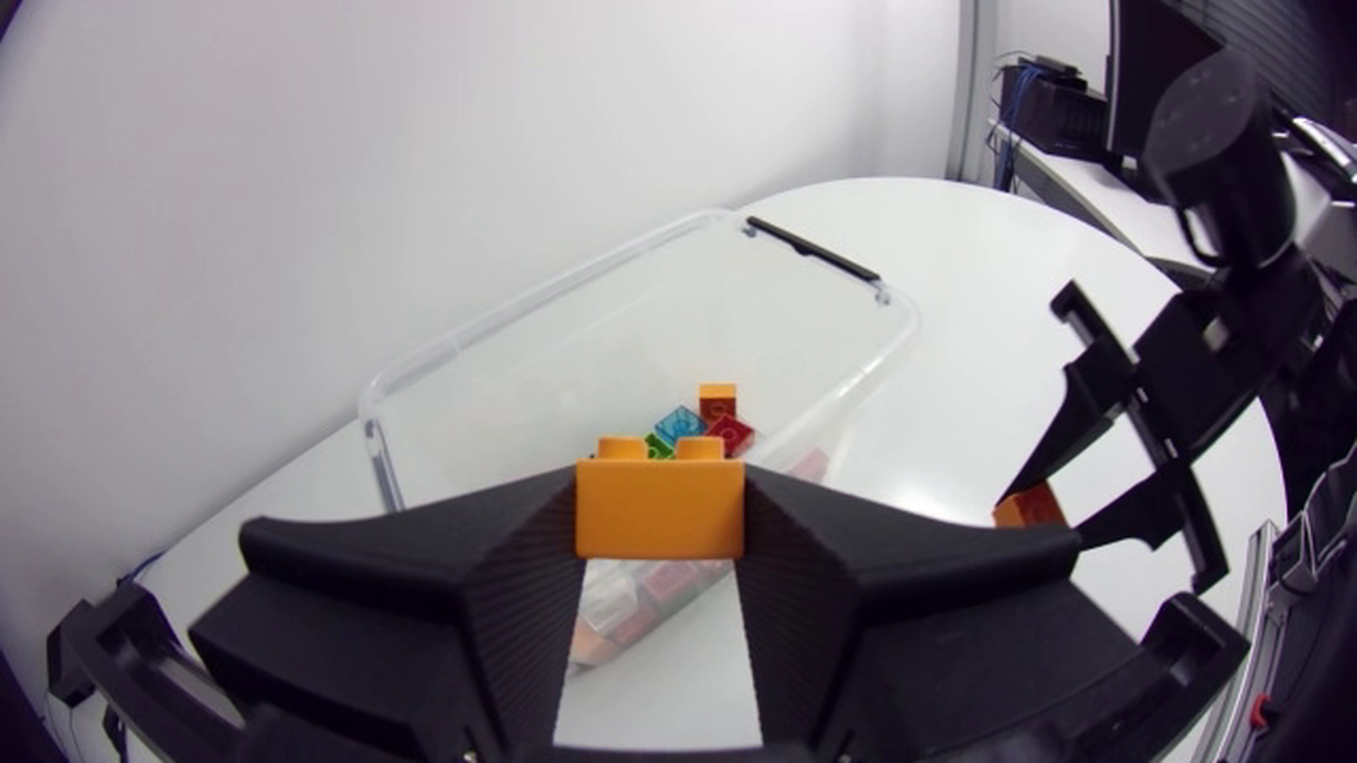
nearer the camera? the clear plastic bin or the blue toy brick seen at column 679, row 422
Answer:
the clear plastic bin
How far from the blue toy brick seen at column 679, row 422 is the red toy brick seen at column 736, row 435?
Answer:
approx. 5.0 centimeters
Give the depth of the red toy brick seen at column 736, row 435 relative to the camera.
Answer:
approx. 38.0 centimeters
